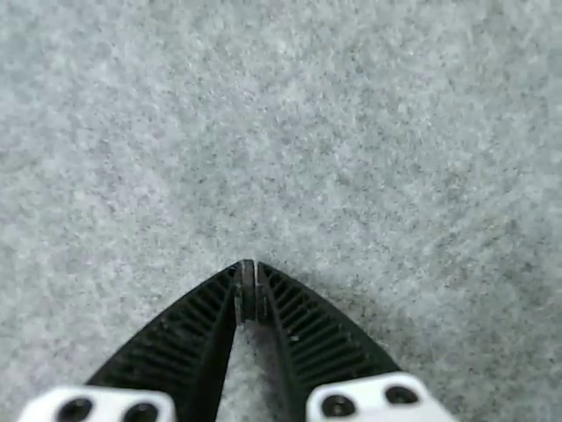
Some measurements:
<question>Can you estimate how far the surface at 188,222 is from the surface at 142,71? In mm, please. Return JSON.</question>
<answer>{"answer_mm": 61}</answer>
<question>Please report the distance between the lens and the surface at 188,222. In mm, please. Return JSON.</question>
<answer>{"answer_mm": 149}</answer>
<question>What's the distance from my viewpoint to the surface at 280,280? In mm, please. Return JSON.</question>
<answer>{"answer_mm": 116}</answer>
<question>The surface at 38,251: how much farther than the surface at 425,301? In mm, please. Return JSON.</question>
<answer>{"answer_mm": 23}</answer>
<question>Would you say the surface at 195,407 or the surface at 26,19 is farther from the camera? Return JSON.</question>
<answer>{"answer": "surface at 26,19"}</answer>
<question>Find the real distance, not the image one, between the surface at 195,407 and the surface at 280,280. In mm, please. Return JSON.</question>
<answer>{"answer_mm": 44}</answer>
